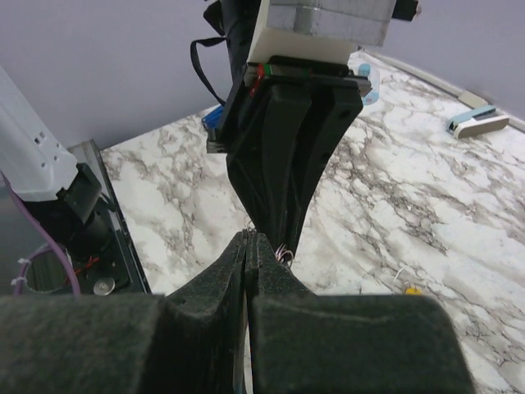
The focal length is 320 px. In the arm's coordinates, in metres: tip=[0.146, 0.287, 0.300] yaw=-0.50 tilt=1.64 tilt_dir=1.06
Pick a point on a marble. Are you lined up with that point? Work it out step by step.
Marble: pixel (414, 200)
Where the gripper would land, going straight down: (278, 391)
Offset right in the picture ≈ 0.232 m
Offset up in the picture ≈ 0.258 m
Picture right, in the arm's axes = (cos(yaw), sin(yaw)) = (cos(-0.50), sin(-0.50)) = (0.878, -0.479)
Picture up, in the arm's axes = (-sin(yaw), cos(yaw)) = (0.479, 0.878)
Move = offset right × picture right + offset up × picture up = 0.232 × (0.878, -0.479) + 0.258 × (0.479, 0.878) = (0.327, 0.115) m
Target = tip + move = (0.146, 0.287) + (0.327, 0.115) = (0.473, 0.402) m
Length of the move = √(0.327² + 0.115²) = 0.347 m
Lined up (within 0.02 m)? 0.347 ≥ 0.02, so no
